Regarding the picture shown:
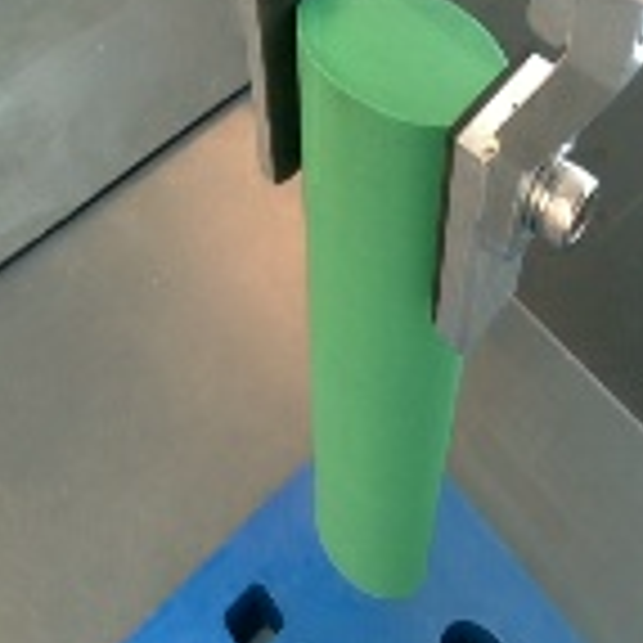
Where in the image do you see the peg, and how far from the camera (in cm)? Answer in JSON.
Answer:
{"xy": [375, 330], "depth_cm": 14.7}

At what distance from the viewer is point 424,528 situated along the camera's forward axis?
201mm

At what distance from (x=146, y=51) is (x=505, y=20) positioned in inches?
10.83

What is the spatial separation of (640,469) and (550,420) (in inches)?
2.26

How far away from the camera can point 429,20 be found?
134mm

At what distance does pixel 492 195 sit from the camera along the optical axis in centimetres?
11.2

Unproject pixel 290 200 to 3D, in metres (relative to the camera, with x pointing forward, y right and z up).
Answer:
(0.529, -0.023, 0.068)

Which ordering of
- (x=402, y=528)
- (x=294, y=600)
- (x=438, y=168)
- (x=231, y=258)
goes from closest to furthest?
(x=438, y=168), (x=402, y=528), (x=294, y=600), (x=231, y=258)

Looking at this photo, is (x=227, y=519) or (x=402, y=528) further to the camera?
(x=227, y=519)

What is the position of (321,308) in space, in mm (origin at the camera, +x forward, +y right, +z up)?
(154, 0, 2)

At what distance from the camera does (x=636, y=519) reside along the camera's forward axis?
0.403 metres

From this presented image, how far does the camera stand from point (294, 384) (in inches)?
17.83

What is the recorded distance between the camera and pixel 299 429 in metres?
0.437

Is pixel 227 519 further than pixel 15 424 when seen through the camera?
No

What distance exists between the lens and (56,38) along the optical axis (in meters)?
0.526

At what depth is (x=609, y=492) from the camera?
41.2 cm

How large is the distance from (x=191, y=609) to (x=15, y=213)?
28.3cm

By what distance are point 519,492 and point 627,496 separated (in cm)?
6.5
